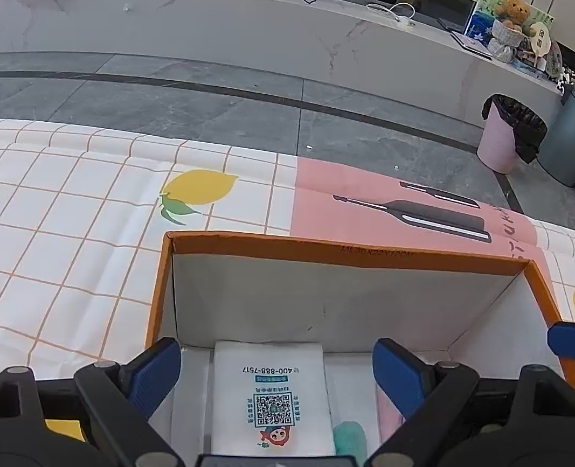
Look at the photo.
Give the depth of the point at <143, 394> relative to the camera.
4.0 inches
Distance of the point at <317, 29> from the lens?
53.9 inches
Which of the point at <66, 195> or the point at <105, 55> is the shorter distance from the camera?
the point at <66, 195>
